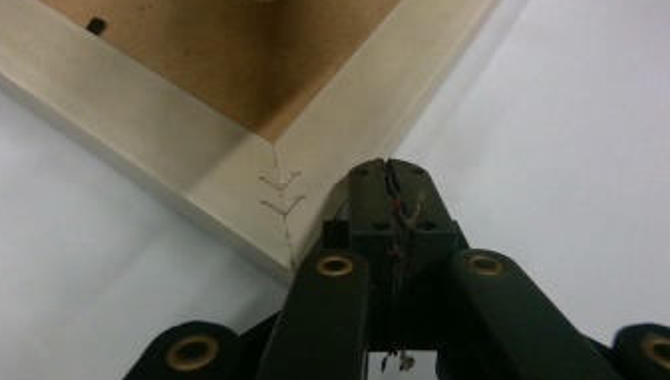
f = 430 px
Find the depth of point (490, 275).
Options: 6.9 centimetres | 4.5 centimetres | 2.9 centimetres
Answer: 6.9 centimetres
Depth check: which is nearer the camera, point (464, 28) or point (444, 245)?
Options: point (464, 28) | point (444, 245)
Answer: point (444, 245)
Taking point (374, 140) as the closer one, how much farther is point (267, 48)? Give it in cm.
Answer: 2.4 centimetres
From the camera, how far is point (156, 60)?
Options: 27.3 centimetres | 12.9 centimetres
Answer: 12.9 centimetres
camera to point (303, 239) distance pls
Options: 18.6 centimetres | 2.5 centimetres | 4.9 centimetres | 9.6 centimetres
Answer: 9.6 centimetres
